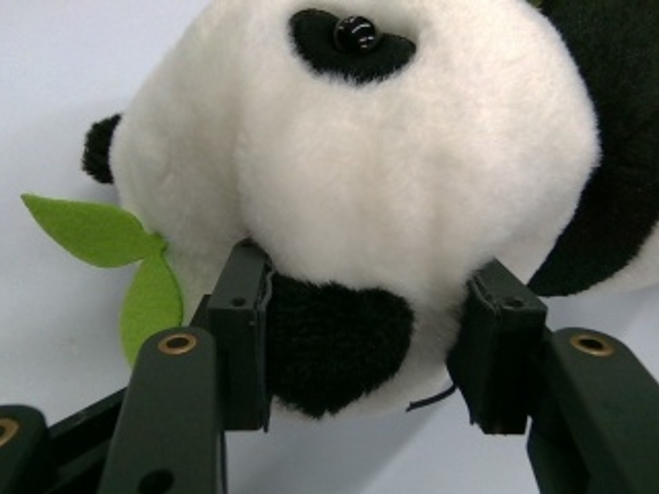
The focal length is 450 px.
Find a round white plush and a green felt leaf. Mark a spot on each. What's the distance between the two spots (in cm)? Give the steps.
Round white plush: pixel (386, 180), depth ≈ 9.2 cm
Green felt leaf: pixel (93, 229), depth ≈ 12.2 cm
Offset across the image ≈ 7.6 cm
Depth offset = 12.2 − 9.2 = 3.0 cm
Distance = √(offset across the image² + depth offset²) = √(7.6² + 3.0²) = 8.2 cm
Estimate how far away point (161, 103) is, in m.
0.103
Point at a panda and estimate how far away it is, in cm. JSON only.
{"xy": [408, 138], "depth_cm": 9.8}
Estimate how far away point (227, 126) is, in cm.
11.0
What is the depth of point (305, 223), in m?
0.086
